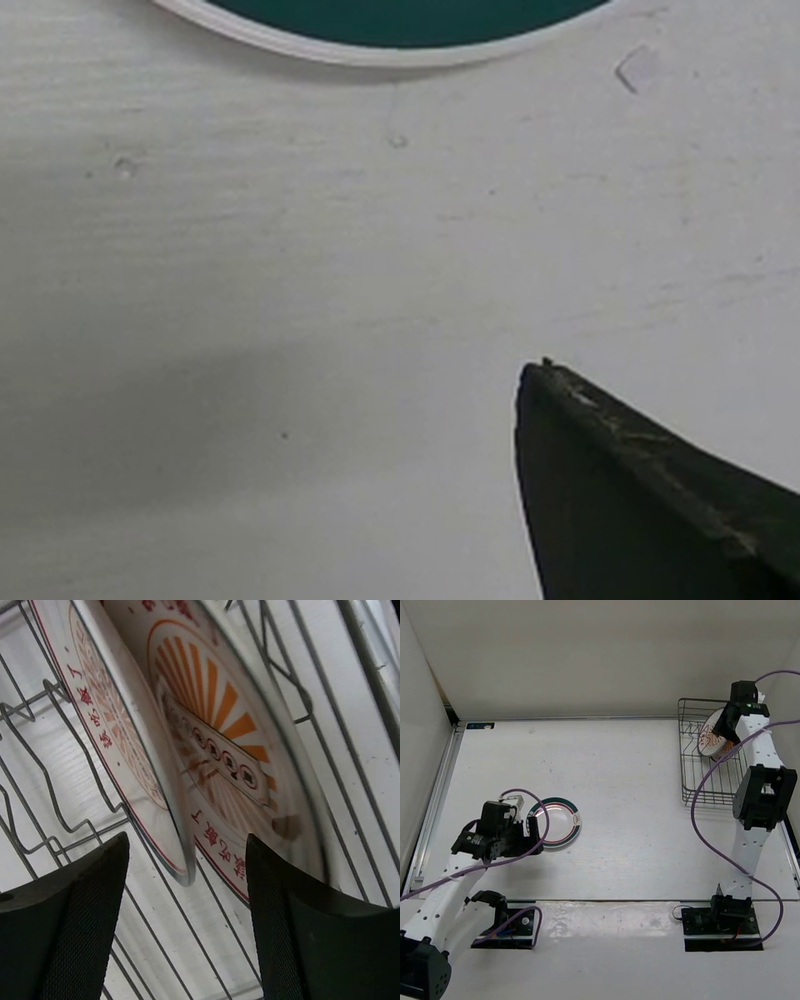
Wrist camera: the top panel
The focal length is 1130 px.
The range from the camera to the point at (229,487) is 9.4 in.
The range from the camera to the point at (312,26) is 7.7 in.
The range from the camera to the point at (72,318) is 8.3 in.
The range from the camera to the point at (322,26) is 7.7 in.
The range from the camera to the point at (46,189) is 7.9 in.
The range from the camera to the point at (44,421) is 8.6 in.
